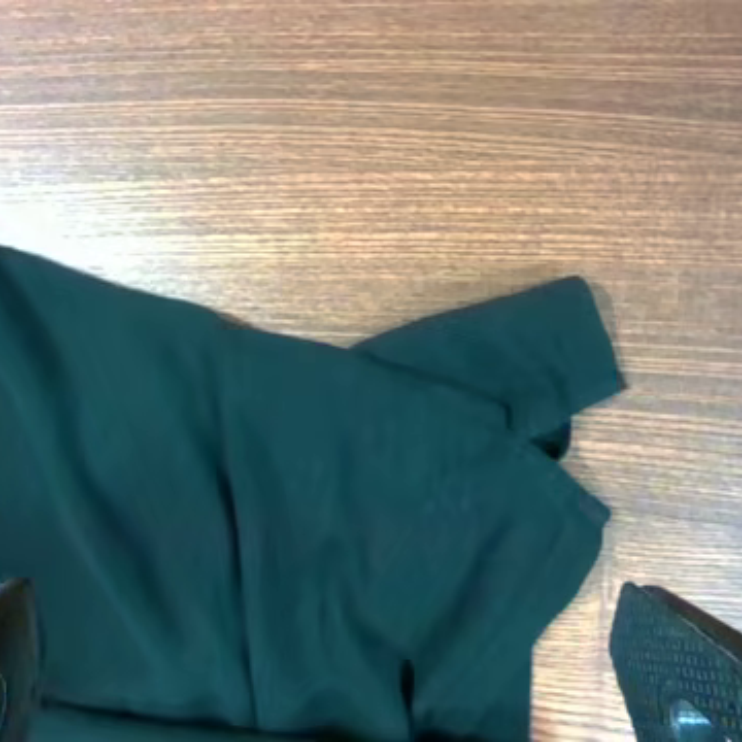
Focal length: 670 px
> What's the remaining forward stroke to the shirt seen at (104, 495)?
About 0.160 metres along the axis.
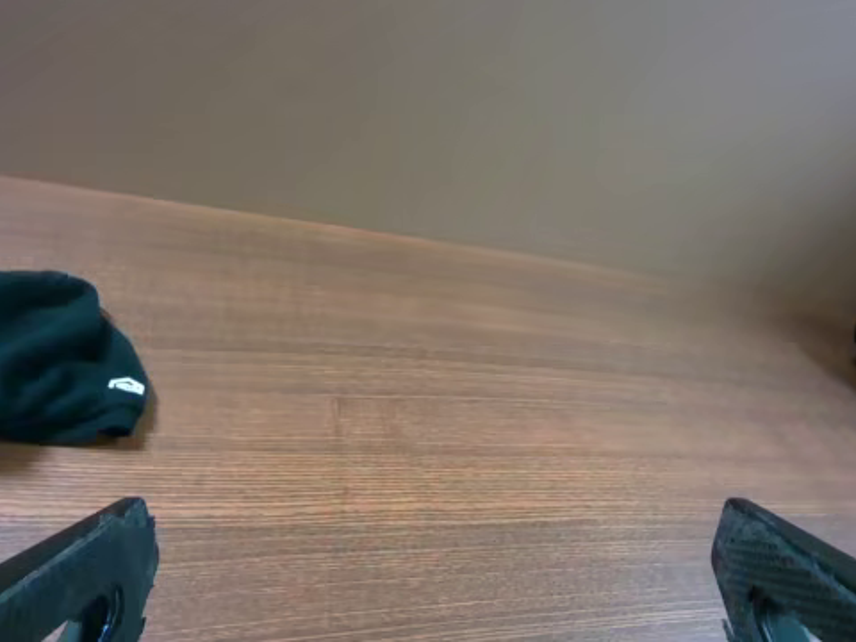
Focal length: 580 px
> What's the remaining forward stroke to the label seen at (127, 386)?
About 0.194 metres along the axis.
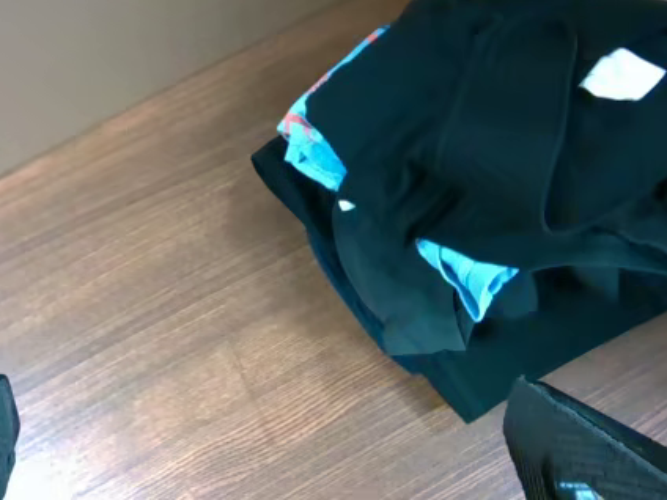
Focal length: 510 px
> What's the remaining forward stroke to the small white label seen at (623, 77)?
About 0.201 metres along the axis.
